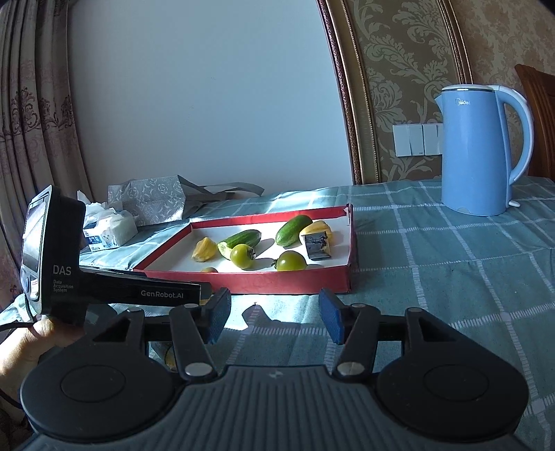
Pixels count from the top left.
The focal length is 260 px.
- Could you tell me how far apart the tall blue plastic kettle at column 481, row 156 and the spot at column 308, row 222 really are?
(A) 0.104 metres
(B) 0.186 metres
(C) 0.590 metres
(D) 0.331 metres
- (D) 0.331 metres
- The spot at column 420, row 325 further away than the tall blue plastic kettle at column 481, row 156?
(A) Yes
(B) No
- (B) No
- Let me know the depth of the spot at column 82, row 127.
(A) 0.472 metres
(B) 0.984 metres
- (B) 0.984 metres
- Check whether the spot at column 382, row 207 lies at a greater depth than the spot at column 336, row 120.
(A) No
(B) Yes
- (A) No
